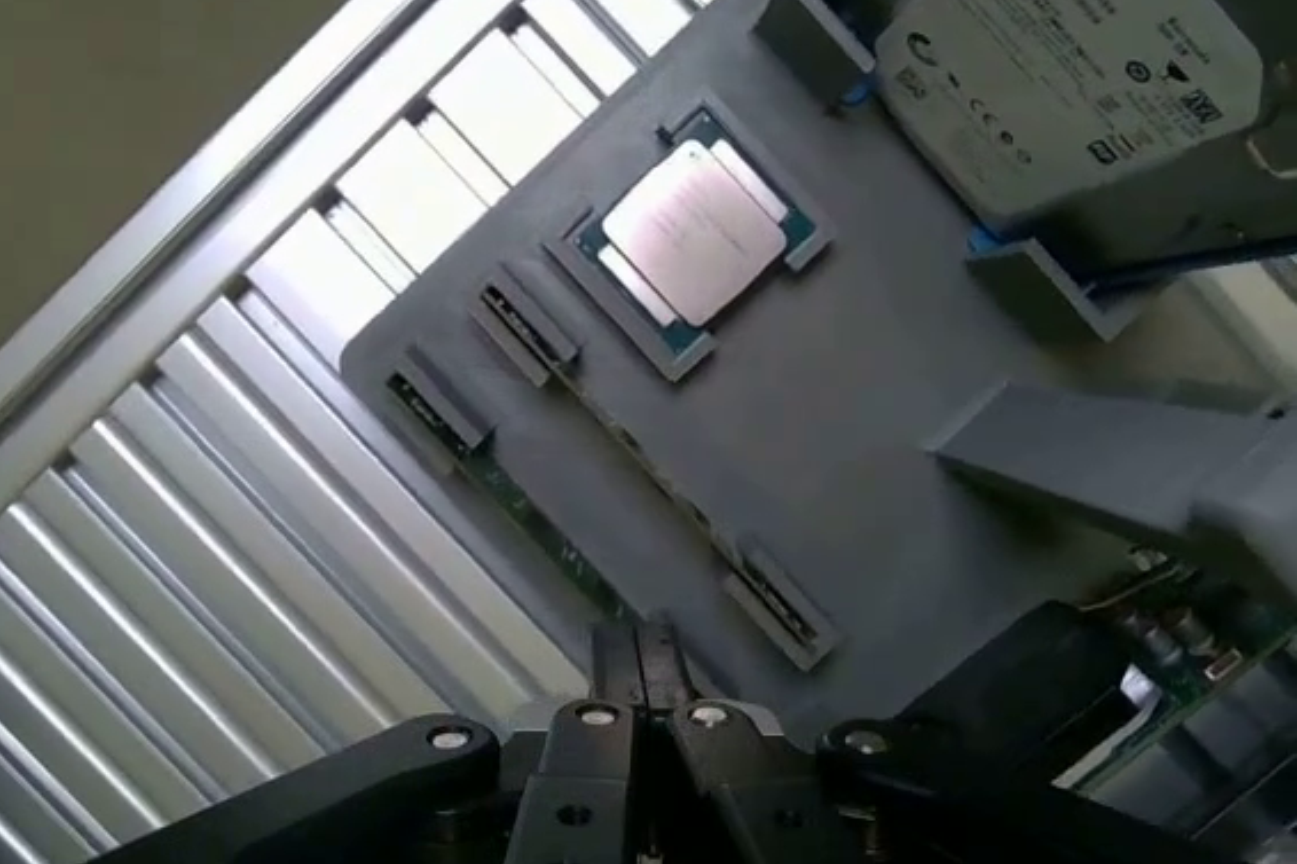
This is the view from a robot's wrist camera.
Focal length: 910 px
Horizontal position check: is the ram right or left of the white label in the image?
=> left
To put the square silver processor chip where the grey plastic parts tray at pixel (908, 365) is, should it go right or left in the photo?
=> right
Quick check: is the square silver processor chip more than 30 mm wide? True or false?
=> true
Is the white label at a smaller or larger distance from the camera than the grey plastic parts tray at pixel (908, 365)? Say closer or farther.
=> closer
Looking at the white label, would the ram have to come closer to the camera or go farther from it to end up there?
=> closer
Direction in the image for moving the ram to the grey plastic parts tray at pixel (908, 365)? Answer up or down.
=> up
